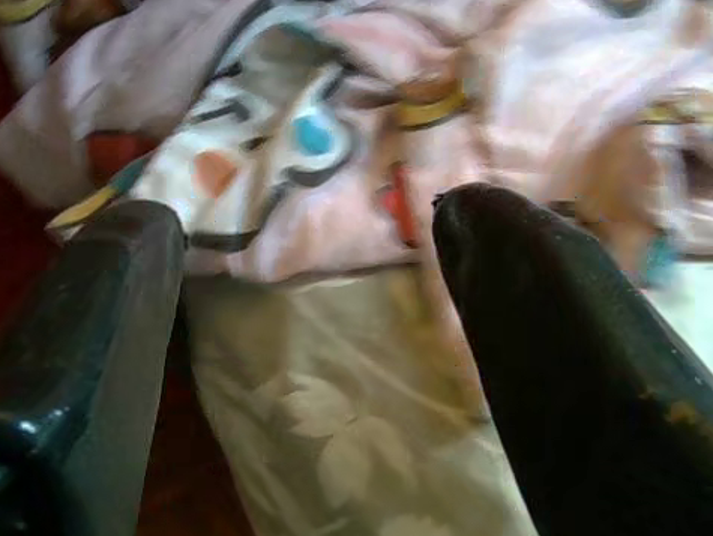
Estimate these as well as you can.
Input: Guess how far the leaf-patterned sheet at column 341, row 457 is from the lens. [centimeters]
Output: 32.3 cm
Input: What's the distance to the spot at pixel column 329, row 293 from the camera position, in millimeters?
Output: 352 mm
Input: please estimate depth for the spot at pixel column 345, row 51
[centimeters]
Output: 38.4 cm
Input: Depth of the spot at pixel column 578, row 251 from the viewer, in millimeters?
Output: 72 mm
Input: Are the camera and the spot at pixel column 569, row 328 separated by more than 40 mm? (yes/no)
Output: yes
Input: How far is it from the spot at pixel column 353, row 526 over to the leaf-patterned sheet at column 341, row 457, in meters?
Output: 0.035 m
